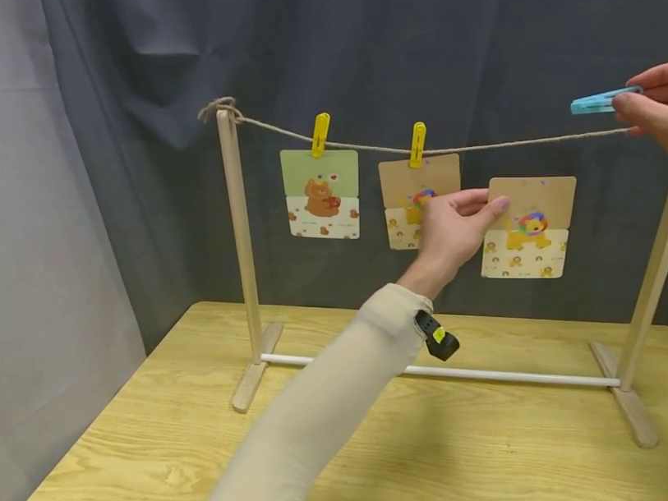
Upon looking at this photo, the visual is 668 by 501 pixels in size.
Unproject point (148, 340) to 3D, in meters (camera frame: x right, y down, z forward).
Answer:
(-0.350, 0.189, 0.778)

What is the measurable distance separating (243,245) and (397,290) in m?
0.28

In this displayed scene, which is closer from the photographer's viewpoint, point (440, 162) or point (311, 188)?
point (440, 162)

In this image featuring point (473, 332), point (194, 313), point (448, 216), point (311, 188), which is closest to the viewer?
point (448, 216)

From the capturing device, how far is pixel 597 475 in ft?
1.59

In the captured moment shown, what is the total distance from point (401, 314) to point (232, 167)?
30.6 centimetres

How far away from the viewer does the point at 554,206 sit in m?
0.45

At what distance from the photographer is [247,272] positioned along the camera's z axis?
2.007 ft

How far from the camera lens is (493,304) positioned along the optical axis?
803 mm

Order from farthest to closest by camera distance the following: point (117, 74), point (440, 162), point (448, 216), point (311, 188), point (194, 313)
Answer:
point (194, 313) > point (117, 74) > point (311, 188) > point (440, 162) > point (448, 216)

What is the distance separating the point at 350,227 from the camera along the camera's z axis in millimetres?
546

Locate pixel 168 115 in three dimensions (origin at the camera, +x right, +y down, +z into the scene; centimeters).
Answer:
(-25.7, -23.4, 64.4)

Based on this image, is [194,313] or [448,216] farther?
[194,313]

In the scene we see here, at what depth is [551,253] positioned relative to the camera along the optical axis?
0.47 metres

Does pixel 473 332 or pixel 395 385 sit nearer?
pixel 395 385

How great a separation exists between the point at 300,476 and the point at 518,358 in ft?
1.69

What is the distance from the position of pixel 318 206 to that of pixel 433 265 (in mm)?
197

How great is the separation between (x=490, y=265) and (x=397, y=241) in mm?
126

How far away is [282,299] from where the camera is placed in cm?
88.1

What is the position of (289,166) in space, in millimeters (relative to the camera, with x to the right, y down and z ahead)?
(-56, -117, 514)

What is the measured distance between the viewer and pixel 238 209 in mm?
554

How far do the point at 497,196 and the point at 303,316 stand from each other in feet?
1.67

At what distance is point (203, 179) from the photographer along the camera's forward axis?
2.477 ft
